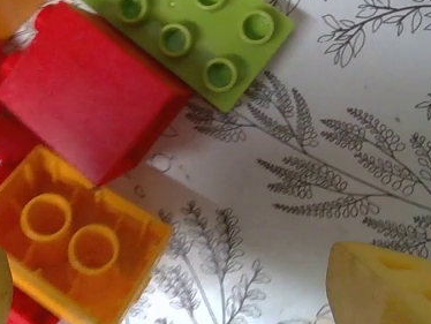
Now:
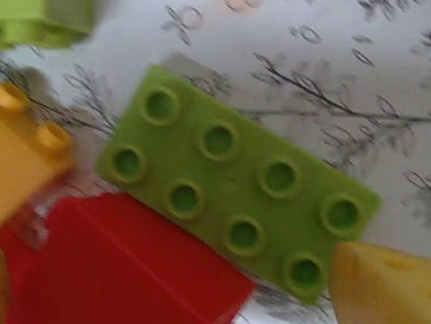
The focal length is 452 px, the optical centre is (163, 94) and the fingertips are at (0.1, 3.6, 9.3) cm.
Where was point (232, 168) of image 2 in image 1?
out of view
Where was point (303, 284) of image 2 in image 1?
[218, 83]
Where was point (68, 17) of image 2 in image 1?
out of view
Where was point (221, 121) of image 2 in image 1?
out of view
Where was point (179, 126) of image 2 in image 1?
out of view
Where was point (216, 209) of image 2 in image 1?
[155, 17]
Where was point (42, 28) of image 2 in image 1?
out of view
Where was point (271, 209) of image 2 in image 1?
[200, 19]
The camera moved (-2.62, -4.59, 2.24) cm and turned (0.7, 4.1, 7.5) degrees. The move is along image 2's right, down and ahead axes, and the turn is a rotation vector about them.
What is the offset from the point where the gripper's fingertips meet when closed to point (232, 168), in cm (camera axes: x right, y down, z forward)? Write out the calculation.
Same point in image 1: out of view, so can't triangulate
Estimated depth: about 10.7 cm
Right of the camera = (x - centre x) * depth / focal length = (232 - 163) * 10.7 / 452 = 1.6 cm
Down from the camera = (y - centre y) * depth / focal length = (168 - 94) * 10.7 / 452 = 1.8 cm
Offset = (right, down, depth) - fingertips = (1.6, 1.8, 10.7) - (0.1, 3.6, 9.3) = (1.5, -1.8, 1.4) cm
Between the fingers? no
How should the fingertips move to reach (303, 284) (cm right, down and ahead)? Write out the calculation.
Same point in image 1: (218, 83)
Lens distortion: small
Without the rotation = (218, 83) rotated by (-0.7, -4.1, -7.5) degrees = (184, 84)
Shift in y = 84 - 284 = -200 px
Pixels from centre = 84 - 94 = -10 px
Depth = (focal length * move down - pixels from centre * move ahead) / shift = (452 * (-4.59) - (-10) * 2.24) / (-200) = (-2074.68 - (-22.4)) / (-200) = -2052.28 / (-200) = 10.3 cm
Right of the camera = (x - centre x) * depth / focal length = (303 - 163) * 10.3 / 452 = 3.2 cm
Down from the camera = (y - centre y) * depth / focal length = (284 - 94) * 10.3 / 452 = 4.3 cm
Offset = (right, down, depth) - fingertips = (3.2, 4.3, 10.3) - (0.1, 3.6, 9.3) = (3.1, 0.7, 1.0) cm
Between the fingers? maybe
